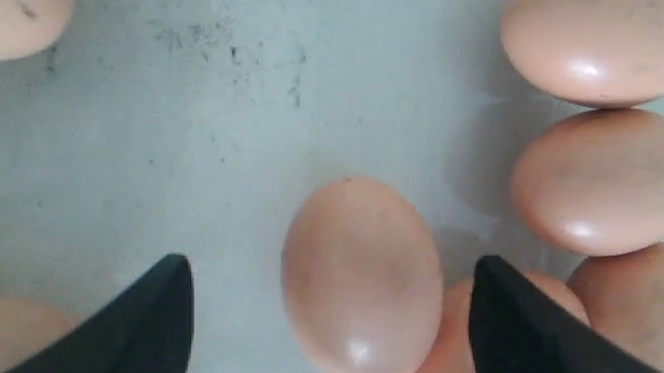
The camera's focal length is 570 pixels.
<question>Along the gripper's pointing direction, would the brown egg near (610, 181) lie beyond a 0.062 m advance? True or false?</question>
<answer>false</answer>
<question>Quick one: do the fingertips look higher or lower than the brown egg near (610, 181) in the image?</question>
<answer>lower</answer>
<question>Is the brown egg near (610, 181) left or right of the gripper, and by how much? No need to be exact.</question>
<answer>7 cm right</answer>
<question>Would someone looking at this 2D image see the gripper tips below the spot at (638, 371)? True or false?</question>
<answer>false</answer>
